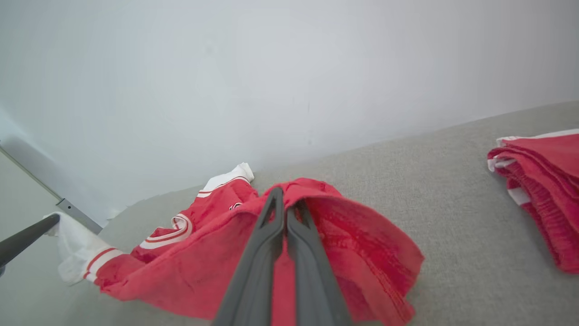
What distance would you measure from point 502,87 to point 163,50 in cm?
86.4

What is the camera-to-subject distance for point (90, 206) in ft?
3.643

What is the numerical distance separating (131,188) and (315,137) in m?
0.886

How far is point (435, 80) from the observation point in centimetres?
52.4

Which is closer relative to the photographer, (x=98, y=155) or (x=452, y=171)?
(x=452, y=171)

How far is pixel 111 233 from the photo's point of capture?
522 mm

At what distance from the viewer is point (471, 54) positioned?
47.8cm

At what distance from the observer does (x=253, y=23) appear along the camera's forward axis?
0.520 meters

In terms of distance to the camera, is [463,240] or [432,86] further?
[432,86]

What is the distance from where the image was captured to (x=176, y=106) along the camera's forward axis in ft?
2.274

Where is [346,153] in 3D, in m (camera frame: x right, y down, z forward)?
(0.101, -0.016, 0.388)

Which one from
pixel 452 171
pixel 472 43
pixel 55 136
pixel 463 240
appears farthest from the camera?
pixel 55 136

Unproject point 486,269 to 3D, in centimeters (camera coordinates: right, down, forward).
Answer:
(16.0, 8.6, 17.2)

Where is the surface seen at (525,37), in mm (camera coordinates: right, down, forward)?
(502, -266, 436)

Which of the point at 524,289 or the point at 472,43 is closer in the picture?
the point at 524,289

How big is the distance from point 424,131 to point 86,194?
1.510 m

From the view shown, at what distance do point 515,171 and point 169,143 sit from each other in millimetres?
873

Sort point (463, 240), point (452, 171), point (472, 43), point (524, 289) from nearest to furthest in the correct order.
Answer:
point (524, 289), point (463, 240), point (452, 171), point (472, 43)

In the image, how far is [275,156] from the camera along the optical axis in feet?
2.448

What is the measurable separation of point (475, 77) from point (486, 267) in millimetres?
517

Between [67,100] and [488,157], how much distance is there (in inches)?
45.00

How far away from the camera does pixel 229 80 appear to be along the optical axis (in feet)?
2.020

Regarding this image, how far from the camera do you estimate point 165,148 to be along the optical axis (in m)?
0.810
